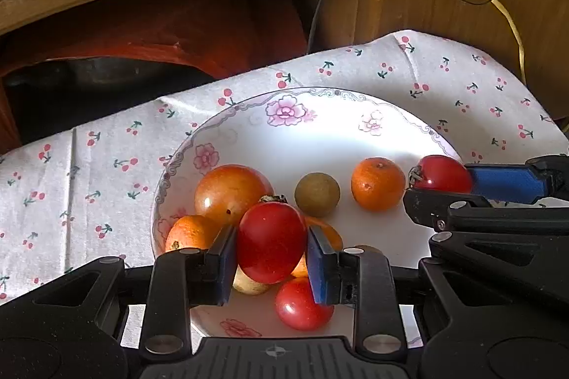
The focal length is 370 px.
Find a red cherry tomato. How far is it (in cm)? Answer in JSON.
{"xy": [271, 236], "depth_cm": 14.2}
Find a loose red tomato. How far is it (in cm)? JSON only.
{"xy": [301, 306], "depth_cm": 15.7}
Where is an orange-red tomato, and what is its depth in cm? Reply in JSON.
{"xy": [227, 192], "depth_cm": 18.5}
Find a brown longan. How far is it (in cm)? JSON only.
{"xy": [317, 194], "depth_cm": 20.6}
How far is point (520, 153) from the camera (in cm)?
24.6
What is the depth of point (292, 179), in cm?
23.4
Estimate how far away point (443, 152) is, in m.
0.213
